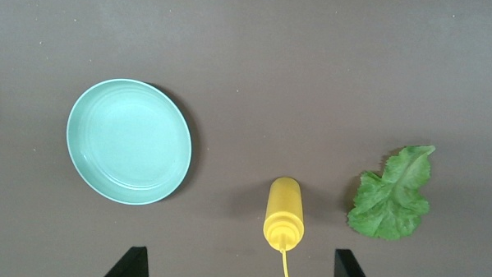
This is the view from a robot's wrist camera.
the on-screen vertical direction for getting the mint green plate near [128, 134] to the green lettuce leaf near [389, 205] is down
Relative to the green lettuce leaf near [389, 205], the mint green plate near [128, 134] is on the left in the image.
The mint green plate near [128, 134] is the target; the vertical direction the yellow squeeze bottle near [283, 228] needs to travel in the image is up.
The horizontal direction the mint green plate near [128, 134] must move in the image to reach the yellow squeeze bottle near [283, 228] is right.
